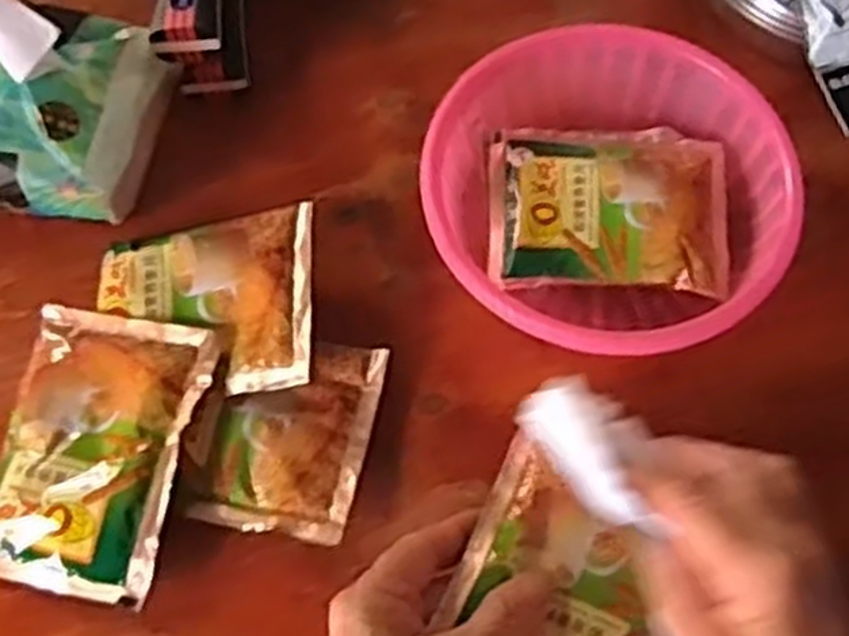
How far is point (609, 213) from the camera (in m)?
0.473
